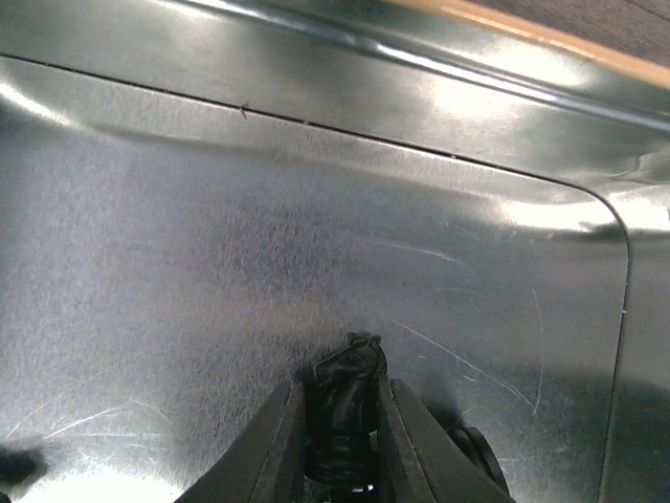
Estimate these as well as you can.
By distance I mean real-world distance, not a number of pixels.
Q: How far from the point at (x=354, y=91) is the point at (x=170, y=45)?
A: 0.033 m
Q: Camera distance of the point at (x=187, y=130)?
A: 0.094 m
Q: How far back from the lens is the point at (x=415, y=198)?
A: 0.104 m
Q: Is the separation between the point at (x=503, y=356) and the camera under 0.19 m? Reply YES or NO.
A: YES
